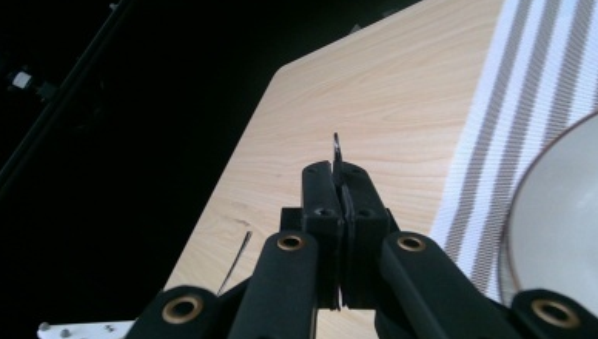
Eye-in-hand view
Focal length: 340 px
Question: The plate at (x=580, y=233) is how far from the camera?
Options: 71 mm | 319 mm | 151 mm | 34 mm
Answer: 151 mm

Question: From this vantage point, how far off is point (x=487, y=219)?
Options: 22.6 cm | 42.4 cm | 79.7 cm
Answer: 22.6 cm

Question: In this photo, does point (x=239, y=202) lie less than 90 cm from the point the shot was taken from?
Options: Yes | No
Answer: Yes

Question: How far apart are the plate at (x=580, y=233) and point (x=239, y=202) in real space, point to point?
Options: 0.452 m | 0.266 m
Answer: 0.452 m

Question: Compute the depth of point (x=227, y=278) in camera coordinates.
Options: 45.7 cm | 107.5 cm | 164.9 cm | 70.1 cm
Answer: 45.7 cm

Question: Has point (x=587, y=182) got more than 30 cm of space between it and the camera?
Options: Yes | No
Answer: No

